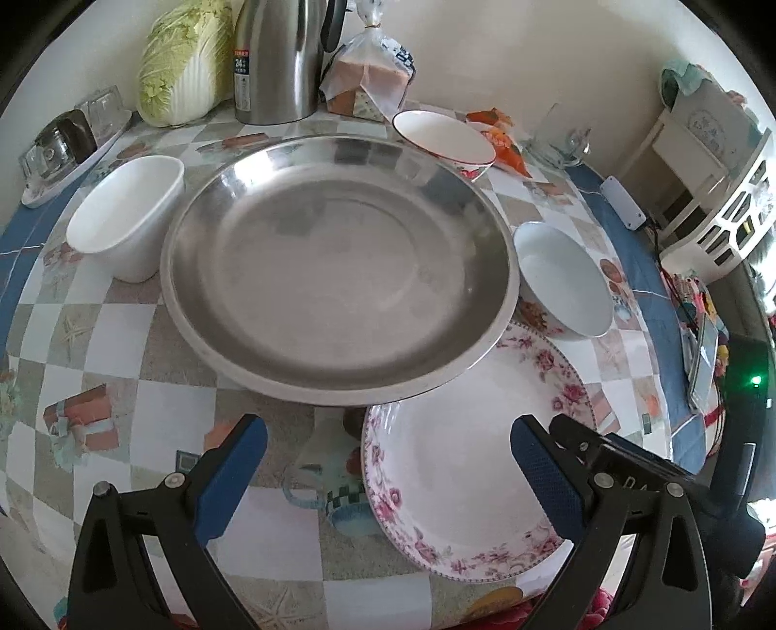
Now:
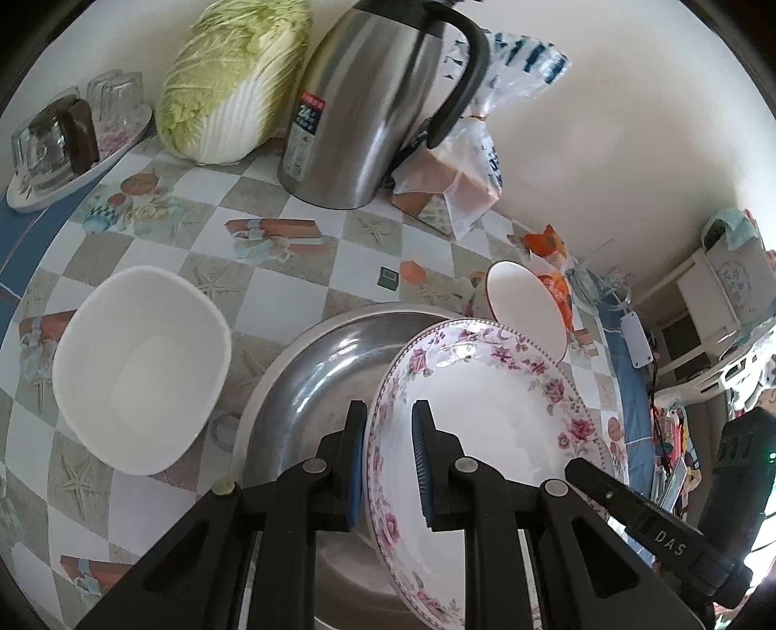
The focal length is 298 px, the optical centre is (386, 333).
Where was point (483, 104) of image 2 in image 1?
[371, 15]
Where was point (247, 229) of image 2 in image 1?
[212, 147]
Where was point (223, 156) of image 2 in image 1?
[190, 113]
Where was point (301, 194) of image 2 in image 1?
[254, 121]
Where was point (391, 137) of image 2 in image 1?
[307, 59]
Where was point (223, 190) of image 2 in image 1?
[194, 134]
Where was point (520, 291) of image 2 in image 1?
[446, 135]
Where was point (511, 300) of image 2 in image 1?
[440, 143]
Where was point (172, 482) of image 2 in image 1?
[142, 300]
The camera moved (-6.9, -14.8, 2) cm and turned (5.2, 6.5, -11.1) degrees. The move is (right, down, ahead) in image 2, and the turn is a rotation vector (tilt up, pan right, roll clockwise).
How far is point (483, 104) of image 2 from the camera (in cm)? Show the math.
Same point in image 1: (371, 15)
Lens distortion: too large to triangulate
Depth ≈ 23.0 cm
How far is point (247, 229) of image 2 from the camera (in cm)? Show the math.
Same point in image 1: (212, 147)
Lens distortion: too large to triangulate
Depth ≈ 24.8 cm
